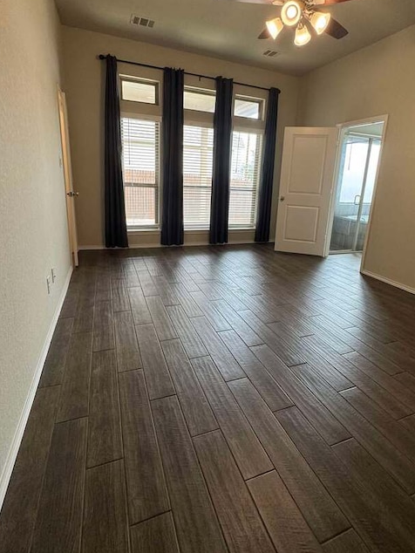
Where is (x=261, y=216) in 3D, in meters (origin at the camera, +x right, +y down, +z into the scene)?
(1.05, -1.17, 5.54)

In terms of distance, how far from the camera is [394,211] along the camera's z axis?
353 centimetres

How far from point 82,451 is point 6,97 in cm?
174

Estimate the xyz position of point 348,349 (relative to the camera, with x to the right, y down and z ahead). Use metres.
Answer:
(1.10, 0.55, 2.28)

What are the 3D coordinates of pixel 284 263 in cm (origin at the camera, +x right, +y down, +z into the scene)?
(120, -22, 446)

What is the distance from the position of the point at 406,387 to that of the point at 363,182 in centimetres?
425

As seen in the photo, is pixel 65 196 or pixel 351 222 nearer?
pixel 65 196

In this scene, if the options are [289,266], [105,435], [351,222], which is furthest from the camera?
[351,222]

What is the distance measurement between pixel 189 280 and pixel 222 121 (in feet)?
9.40

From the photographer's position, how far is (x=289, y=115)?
5192 millimetres

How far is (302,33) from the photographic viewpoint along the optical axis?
232 cm

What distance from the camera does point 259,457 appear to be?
1459mm

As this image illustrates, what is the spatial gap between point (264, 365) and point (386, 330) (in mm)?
1286

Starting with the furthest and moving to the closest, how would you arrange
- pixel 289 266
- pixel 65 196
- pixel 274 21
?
1. pixel 289 266
2. pixel 65 196
3. pixel 274 21

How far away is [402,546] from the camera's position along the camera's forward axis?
3.66 feet

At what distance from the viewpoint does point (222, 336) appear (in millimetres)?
2457

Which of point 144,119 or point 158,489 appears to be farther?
point 144,119

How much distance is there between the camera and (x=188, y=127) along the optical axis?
4.72 m

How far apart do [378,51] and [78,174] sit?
447 cm

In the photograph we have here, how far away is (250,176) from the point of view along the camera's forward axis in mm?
5363

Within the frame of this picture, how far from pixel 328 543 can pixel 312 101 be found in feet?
18.4

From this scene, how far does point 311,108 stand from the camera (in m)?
4.83

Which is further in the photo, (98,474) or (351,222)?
(351,222)
